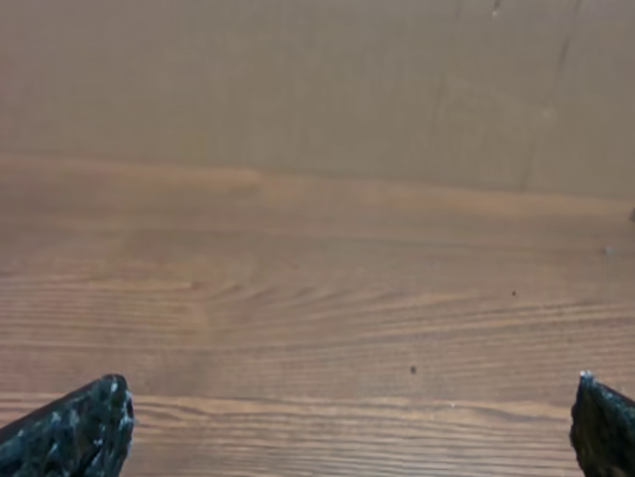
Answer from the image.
How far into the scene is the spot at (18, 14), counting from the camera? 0.545 m
Find the distance between the spot at (428, 83) and the camera. 0.566 m
Which sits further from the lens, the spot at (101, 369) or the brown wall seen at (331, 72)? the brown wall seen at (331, 72)
So how far away from us is the spot at (386, 114) in this picture? 0.586 m
